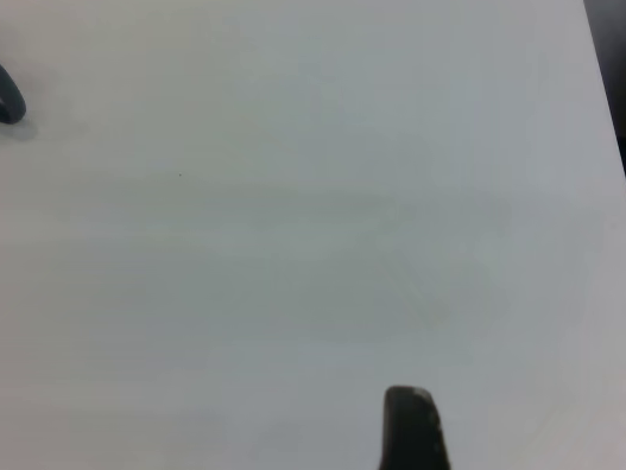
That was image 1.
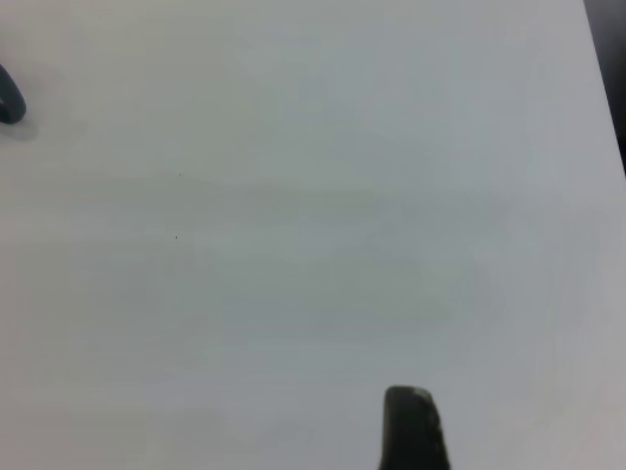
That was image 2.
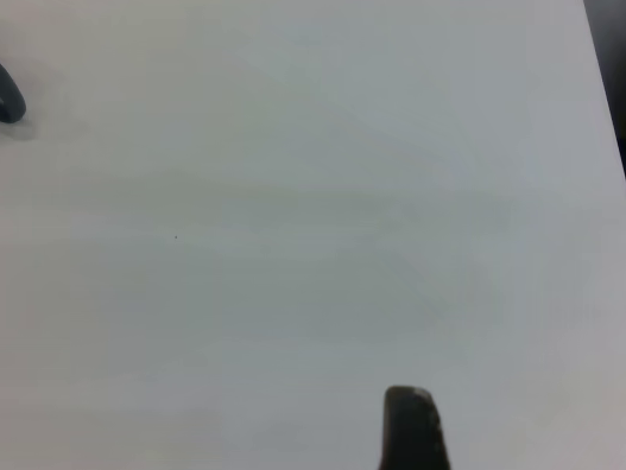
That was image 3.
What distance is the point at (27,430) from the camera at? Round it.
18 in

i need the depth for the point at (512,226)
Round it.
22 in

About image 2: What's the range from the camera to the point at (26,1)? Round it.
25 in

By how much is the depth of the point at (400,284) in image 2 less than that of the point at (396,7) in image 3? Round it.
5 in

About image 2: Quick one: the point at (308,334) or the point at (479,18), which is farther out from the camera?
the point at (479,18)

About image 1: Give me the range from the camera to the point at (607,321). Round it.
20 in

